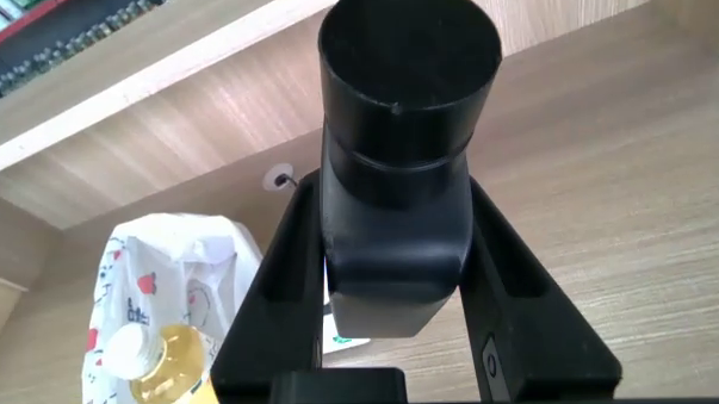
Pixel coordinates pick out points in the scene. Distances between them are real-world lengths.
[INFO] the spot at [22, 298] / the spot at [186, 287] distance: 47.0cm.
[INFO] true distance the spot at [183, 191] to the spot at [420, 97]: 76.0cm.
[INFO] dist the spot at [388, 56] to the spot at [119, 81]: 44.5cm.
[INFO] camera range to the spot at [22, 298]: 74.7cm.
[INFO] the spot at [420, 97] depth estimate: 6.1cm.
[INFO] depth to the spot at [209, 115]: 63.6cm.
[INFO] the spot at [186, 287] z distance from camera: 55.7cm.
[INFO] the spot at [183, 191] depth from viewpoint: 73.5cm.
